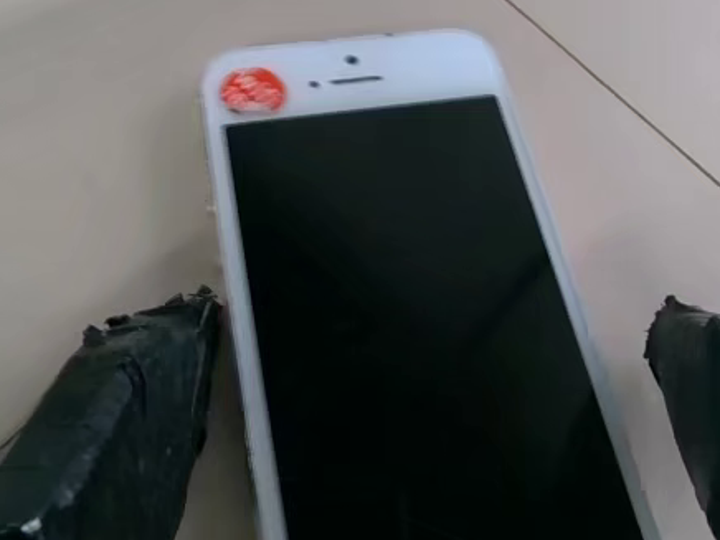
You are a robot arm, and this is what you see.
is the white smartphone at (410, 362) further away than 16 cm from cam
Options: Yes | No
No
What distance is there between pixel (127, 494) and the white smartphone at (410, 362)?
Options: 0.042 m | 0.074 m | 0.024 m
0.042 m
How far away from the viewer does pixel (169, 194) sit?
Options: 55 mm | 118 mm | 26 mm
118 mm
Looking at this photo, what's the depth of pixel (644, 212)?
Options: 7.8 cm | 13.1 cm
13.1 cm
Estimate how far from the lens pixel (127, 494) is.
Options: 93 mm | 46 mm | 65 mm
65 mm
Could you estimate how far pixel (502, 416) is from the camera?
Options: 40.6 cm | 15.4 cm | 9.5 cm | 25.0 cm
9.5 cm
